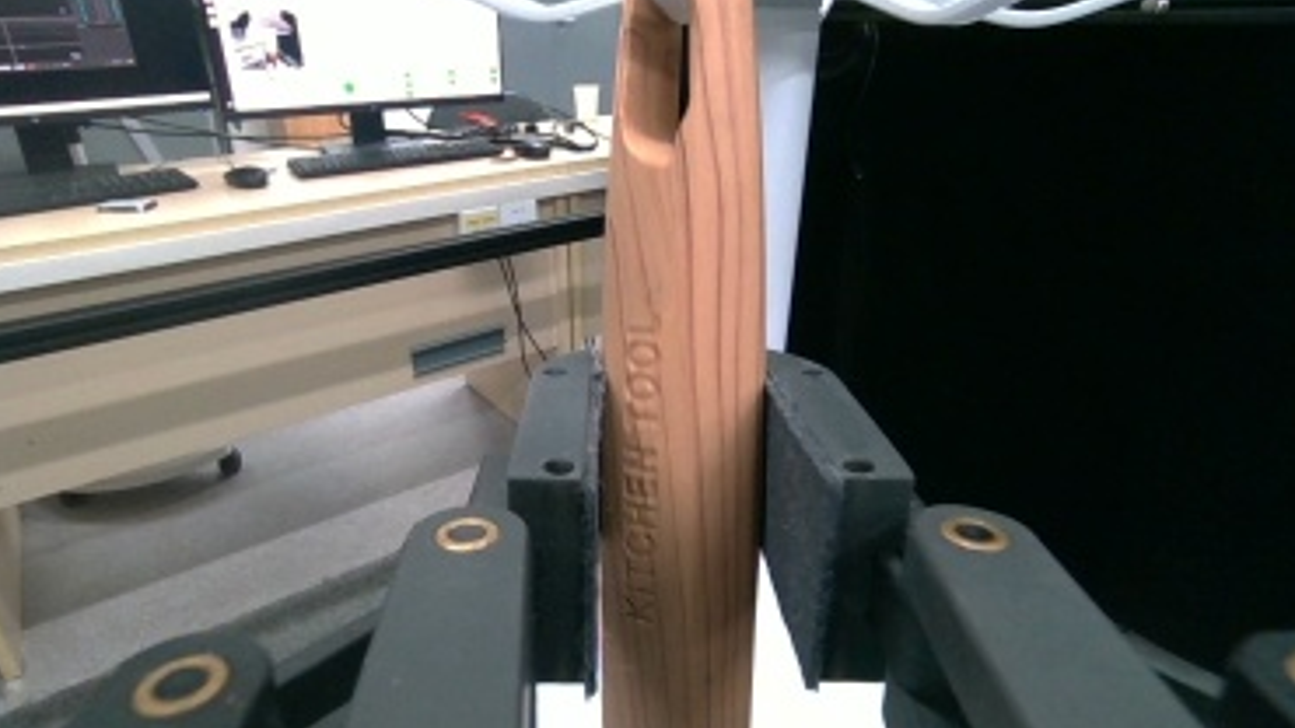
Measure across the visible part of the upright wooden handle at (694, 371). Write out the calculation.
Physical span ≈ 1.9 cm
Endpoints: (607, 371), (764, 371)
Apparent span = 764 - 607 = 157 px
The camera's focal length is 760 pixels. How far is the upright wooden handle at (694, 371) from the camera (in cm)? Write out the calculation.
Distance from the camera = focal length × physical span / apparent span = 760 × 1.9 / 157 = 9.2 cm
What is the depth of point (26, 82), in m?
1.433
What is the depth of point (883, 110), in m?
1.311
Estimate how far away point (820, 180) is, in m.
1.467
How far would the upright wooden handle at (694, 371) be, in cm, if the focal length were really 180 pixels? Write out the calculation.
Distance from the camera = focal length × physical span / apparent span = 180 × 1.9 / 157 = 2.2 cm
